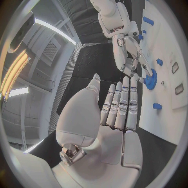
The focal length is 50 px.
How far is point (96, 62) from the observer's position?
947 millimetres

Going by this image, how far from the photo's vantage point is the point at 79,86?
1.02 meters

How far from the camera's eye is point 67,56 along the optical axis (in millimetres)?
1661

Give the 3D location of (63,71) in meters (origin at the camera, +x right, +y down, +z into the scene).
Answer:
(-1.045, -0.624, 1.545)

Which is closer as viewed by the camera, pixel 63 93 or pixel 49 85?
pixel 63 93

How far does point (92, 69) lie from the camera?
963 mm

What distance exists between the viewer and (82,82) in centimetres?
100.9

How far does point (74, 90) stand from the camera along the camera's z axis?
3.472ft

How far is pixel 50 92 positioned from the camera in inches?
56.71

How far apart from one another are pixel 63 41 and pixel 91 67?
6.678ft

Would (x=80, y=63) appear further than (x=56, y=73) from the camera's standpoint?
No

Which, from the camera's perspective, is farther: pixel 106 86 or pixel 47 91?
pixel 47 91

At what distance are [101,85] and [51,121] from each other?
5.848 ft

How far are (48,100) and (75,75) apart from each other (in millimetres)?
1292

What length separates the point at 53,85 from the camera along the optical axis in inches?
57.98

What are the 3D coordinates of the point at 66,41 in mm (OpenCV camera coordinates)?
(-1276, -1860, 1684)

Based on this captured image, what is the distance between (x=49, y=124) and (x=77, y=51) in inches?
86.77
